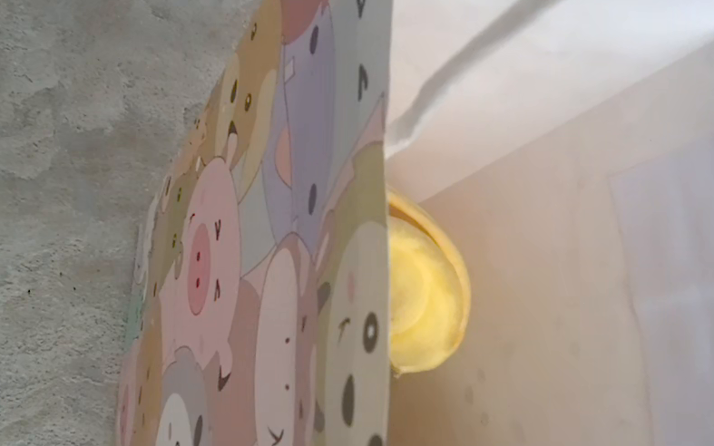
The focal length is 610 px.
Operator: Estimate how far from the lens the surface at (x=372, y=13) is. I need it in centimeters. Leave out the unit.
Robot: 10.5
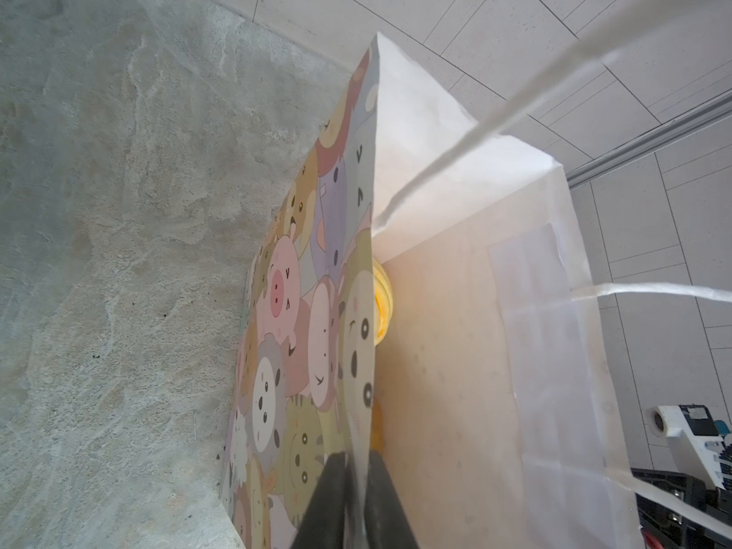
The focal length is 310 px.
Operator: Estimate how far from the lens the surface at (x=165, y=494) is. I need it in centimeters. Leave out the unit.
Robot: 24.4
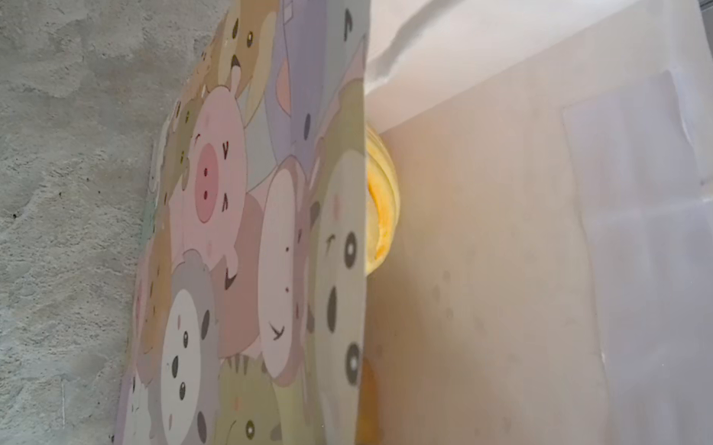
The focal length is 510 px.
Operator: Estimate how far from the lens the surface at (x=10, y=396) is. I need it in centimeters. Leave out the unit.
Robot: 26.5
